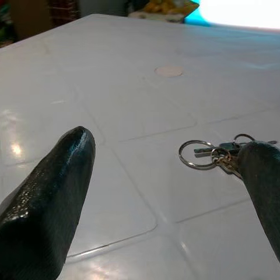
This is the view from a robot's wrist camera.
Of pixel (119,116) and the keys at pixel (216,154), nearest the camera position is the keys at pixel (216,154).
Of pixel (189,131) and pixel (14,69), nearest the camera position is pixel (189,131).
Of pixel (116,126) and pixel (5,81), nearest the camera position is pixel (116,126).
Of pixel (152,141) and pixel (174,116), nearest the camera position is pixel (152,141).
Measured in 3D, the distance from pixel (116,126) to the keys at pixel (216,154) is 0.11m.
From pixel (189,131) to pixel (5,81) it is 0.29m.
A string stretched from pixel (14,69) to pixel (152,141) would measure 0.30m.
